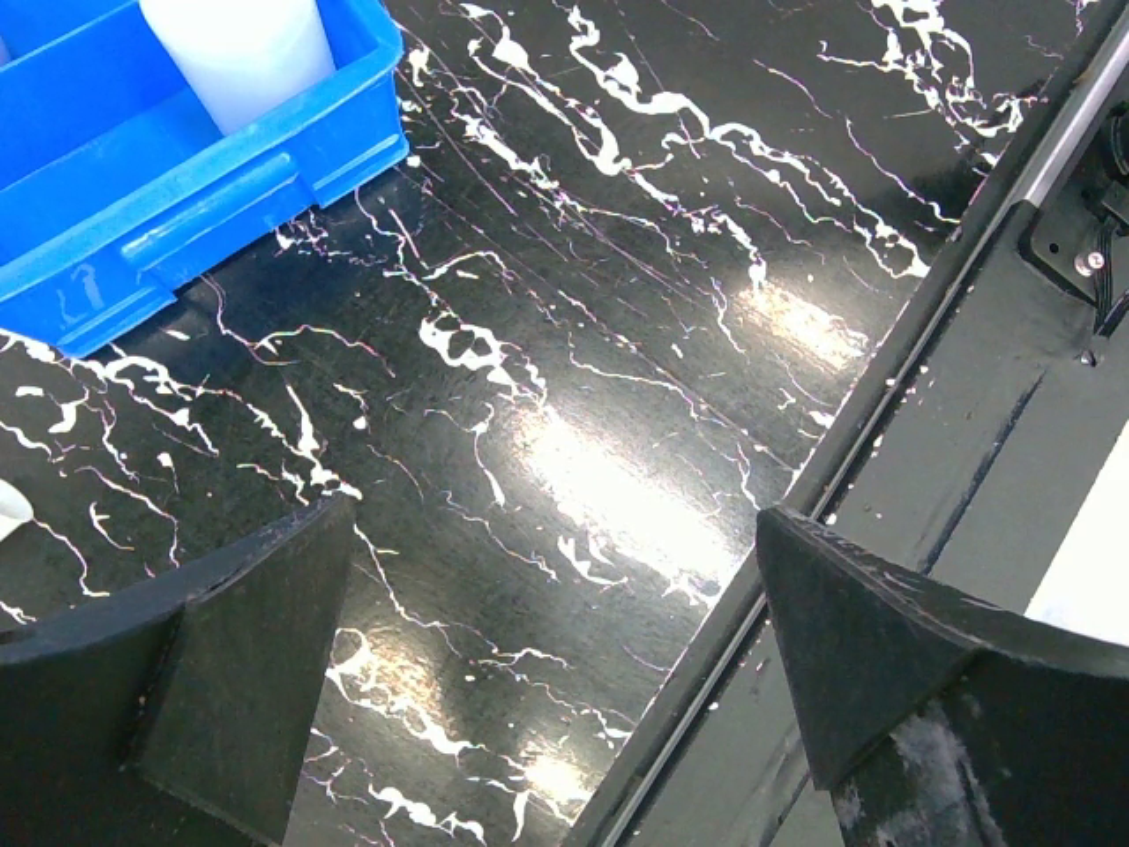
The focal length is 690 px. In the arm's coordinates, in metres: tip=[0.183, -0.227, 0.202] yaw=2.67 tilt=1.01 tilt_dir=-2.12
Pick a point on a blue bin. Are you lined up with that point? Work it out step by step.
Blue bin: pixel (83, 159)
Spot straight below the gripper: (507, 521)
Offset right in the picture ≈ -0.208 m
Offset up in the picture ≈ 0.168 m
Picture right, in the arm's axes = (cos(yaw), sin(yaw)) = (cos(2.67), sin(2.67)) = (-0.891, 0.454)
Picture up, in the arm's axes = (-sin(yaw), cos(yaw)) = (-0.454, -0.891)
Move = offset right · picture right + offset up · picture up = -0.208 · (-0.891, 0.454) + 0.168 · (-0.454, -0.891) = (0.109, -0.244) m
Target = tip + move = (0.183, -0.227) + (0.109, -0.244) = (0.292, -0.471) m
Distance to move = √(0.109² + (-0.244)²) = 0.267 m
Lined up (within 0.02 m)? 0.267 ≥ 0.02, so no
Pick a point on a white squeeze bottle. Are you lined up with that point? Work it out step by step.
White squeeze bottle: pixel (249, 53)
Spot straight below the gripper: (507, 521)
Offset right in the picture ≈ -0.107 m
Offset up in the picture ≈ 0.172 m
Picture right, in the arm's axes = (cos(yaw), sin(yaw)) = (cos(2.67), sin(2.67)) = (-0.891, 0.454)
Picture up, in the arm's axes = (-sin(yaw), cos(yaw)) = (-0.454, -0.891)
Move = offset right · picture right + offset up · picture up = -0.107 · (-0.891, 0.454) + 0.172 · (-0.454, -0.891) = (0.017, -0.202) m
Target = tip + move = (0.183, -0.227) + (0.017, -0.202) = (0.200, -0.429) m
Distance to move = √(0.017² + (-0.202)²) = 0.203 m
Lined up (within 0.02 m)? 0.203 ≥ 0.02, so no
